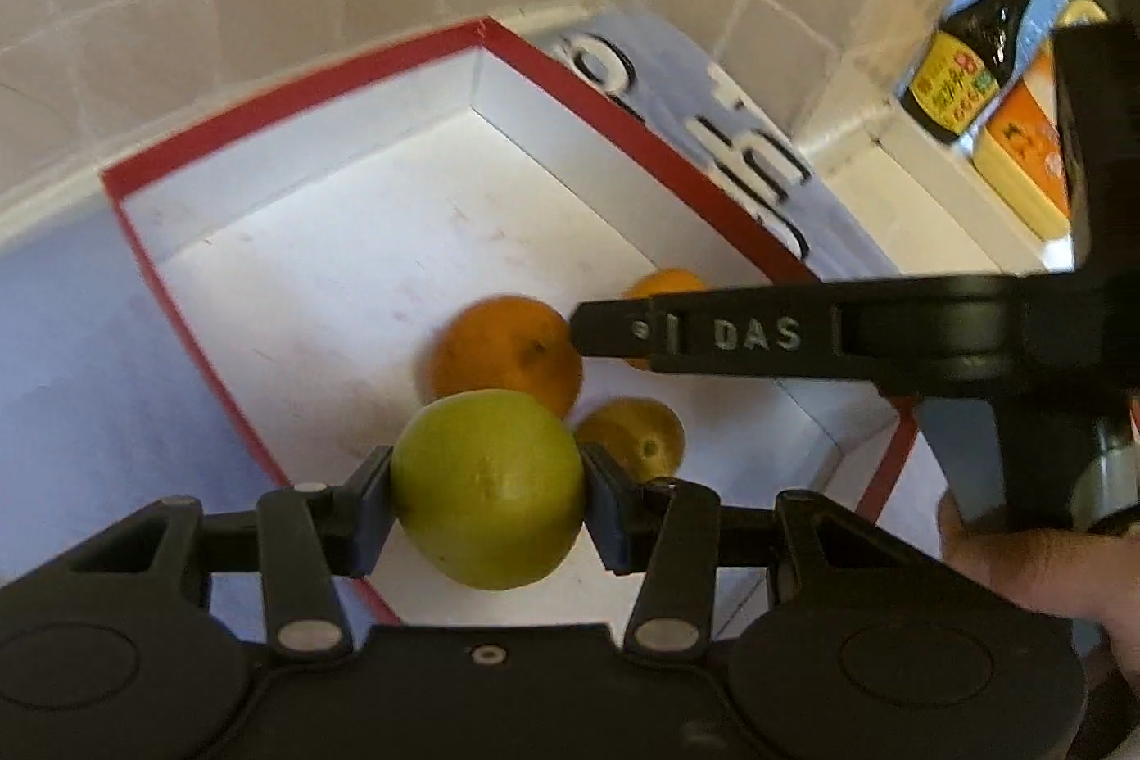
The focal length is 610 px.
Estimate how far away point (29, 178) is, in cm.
23.7
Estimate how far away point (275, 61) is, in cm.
29.9
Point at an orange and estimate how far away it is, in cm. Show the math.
Pixel: (509, 343)
Opposite edges: (438, 341), (583, 364)
Span in pixels = √((583 - 438)² + (364 - 341)²) = 147 px
Physical span ≈ 5.3 cm
Distance = focal length · physical span / span in pixels = 610 · 5.3 / 147 = 22.0 cm
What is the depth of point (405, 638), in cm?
6.1
